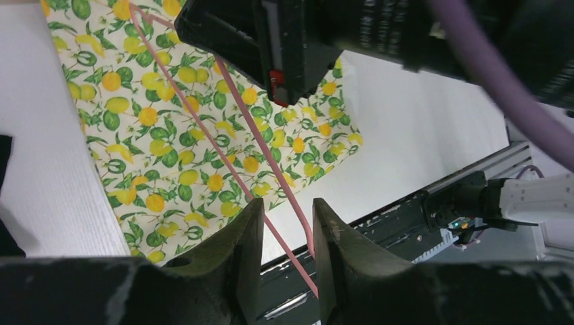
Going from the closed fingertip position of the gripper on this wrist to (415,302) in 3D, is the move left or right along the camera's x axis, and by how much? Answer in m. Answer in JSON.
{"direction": "right", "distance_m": 0.017}

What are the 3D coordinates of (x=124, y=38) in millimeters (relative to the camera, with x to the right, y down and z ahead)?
(-202, -151, 350)

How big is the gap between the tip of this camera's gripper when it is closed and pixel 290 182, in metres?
0.27

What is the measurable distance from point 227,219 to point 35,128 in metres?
0.24

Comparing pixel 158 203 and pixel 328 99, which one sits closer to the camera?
pixel 158 203

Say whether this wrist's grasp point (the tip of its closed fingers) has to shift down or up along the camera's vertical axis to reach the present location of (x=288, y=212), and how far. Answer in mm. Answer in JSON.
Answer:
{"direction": "down", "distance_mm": 56}

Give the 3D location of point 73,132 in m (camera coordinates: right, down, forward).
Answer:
(-0.251, -0.036, 0.333)

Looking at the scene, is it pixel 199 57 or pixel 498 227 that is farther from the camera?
pixel 498 227

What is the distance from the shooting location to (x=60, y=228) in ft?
1.07

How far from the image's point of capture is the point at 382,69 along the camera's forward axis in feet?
1.76

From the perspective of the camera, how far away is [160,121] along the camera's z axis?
370mm

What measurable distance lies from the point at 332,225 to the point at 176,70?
34.7 cm

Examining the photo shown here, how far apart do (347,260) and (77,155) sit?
373 millimetres

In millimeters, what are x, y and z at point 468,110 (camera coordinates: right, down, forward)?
(391, -117, 641)

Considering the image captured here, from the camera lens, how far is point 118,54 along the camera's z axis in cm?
34.9

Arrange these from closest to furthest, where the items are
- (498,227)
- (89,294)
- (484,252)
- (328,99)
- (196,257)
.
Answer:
(89,294), (196,257), (328,99), (498,227), (484,252)

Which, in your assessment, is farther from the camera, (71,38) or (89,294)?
(71,38)

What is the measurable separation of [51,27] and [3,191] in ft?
0.60

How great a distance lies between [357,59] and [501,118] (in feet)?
1.42

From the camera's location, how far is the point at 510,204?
46.7 cm

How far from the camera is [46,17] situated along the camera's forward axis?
0.30 metres

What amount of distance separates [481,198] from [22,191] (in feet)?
2.23

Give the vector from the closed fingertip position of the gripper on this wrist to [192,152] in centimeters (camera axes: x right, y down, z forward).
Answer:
(-12.9, -3.4, 23.6)

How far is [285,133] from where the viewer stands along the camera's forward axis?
42.5 cm

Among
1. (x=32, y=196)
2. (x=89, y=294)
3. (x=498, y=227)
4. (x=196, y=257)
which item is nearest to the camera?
(x=89, y=294)

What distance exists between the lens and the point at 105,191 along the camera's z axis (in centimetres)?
34.6

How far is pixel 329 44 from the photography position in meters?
0.12
